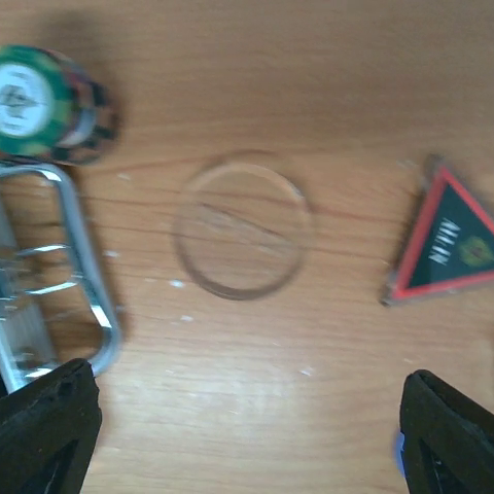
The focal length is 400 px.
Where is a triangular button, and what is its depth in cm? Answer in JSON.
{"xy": [454, 247], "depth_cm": 17.3}
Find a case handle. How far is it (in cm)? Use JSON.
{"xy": [86, 245], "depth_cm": 18.8}
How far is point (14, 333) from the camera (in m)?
0.175
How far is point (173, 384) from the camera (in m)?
0.201
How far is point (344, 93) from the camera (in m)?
0.175
